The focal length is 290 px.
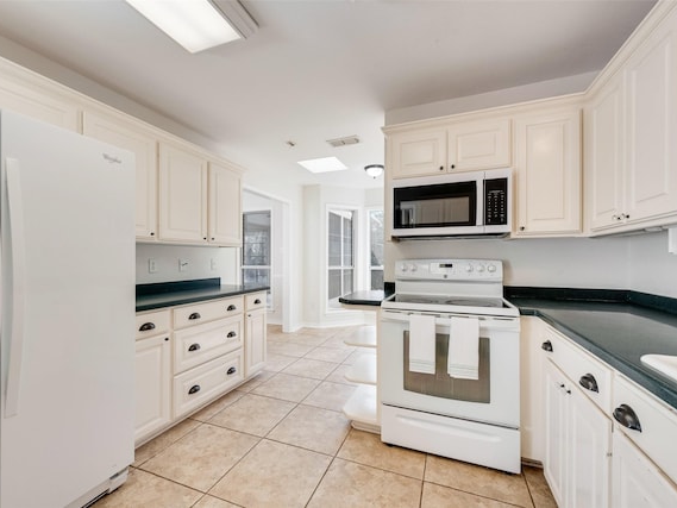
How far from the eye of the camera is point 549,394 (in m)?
1.57

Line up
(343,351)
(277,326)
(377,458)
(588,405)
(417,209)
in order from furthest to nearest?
(277,326)
(343,351)
(417,209)
(377,458)
(588,405)

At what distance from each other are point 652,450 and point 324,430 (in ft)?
5.91

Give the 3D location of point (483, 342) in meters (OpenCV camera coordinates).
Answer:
(0.85, 0.52, 1.75)

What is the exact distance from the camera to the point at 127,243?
154 cm

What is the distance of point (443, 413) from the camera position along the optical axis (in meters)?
1.82

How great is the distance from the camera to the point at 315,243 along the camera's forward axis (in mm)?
5112

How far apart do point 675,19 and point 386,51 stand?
125 cm

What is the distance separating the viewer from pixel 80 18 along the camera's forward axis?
4.95 ft

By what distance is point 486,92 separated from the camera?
93.8 inches

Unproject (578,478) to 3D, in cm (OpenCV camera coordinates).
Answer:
(92, 87, 117)

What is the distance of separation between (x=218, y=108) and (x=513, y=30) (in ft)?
7.15

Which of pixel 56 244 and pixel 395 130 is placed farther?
pixel 395 130

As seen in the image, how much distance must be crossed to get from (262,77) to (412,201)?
141cm

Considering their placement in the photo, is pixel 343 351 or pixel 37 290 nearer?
pixel 37 290

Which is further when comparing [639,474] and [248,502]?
[248,502]

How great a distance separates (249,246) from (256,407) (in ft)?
11.0

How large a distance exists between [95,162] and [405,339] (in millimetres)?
1974

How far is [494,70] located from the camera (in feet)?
6.89

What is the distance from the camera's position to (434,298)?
2.21 metres

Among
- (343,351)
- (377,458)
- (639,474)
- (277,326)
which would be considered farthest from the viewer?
(277,326)

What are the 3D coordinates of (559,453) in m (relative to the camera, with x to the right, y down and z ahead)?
(1.02, 0.92, 1.40)

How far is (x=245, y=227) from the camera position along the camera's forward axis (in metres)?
5.32
